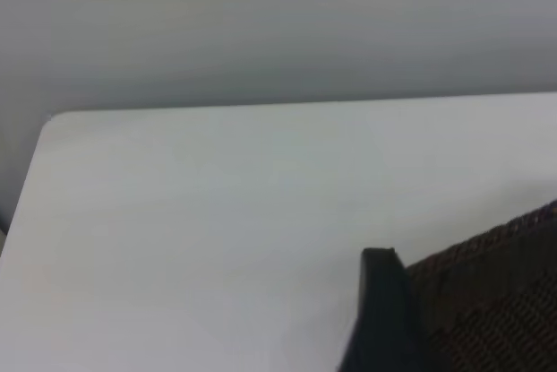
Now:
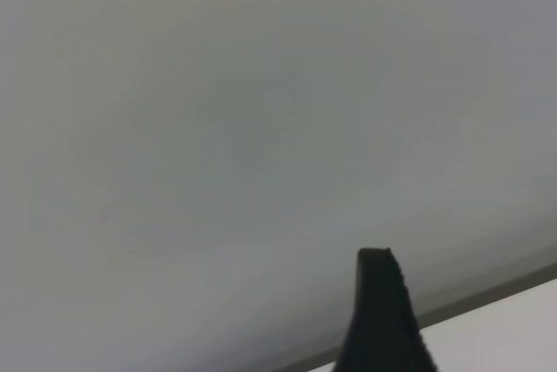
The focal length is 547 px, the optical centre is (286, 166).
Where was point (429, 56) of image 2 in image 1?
out of view
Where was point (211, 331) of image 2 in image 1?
[190, 47]
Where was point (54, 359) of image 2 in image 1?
[63, 16]
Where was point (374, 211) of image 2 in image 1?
out of view
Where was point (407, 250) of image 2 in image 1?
[358, 38]
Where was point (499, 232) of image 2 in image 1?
[428, 52]
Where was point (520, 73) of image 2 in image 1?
out of view
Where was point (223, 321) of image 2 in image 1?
[202, 42]
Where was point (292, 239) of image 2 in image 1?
out of view
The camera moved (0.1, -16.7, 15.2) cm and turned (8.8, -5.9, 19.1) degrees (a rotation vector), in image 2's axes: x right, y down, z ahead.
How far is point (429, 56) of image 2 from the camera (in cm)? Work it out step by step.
Same point in image 1: out of view, so can't triangulate
Estimated depth: about 41.4 cm
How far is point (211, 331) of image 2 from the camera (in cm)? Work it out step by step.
Same point in image 1: (190, 47)
Lens distortion: small
With the camera's turn undone = (190, 47) rotated by (-8.8, 5.9, -19.1) degrees = (229, 160)
Disparity in y = 160 - 331 = -171 px
Pixels from centre = 160 - 166 = -6 px
Depth = (focal length * move down - pixels from centre * move ahead) / disparity = (547 * (-16.7) - (-6) * 15.2) / (-171) = (-9134.9 - (-91.2)) / (-171) = -9043.7 / (-171) = 52.9 cm
